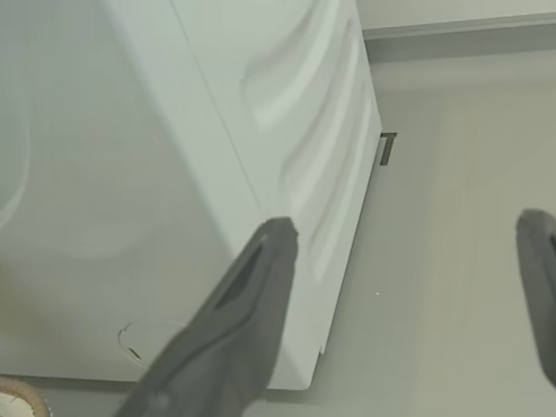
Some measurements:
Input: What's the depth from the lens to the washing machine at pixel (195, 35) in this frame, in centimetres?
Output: Approximately 36.5 centimeters.
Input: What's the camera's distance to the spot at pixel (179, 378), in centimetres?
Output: I'd say 8.1 centimeters.
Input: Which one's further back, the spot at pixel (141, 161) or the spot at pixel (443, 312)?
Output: I'd go with the spot at pixel (443, 312).
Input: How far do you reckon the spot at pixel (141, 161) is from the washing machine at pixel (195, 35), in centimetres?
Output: ~8.6 centimeters
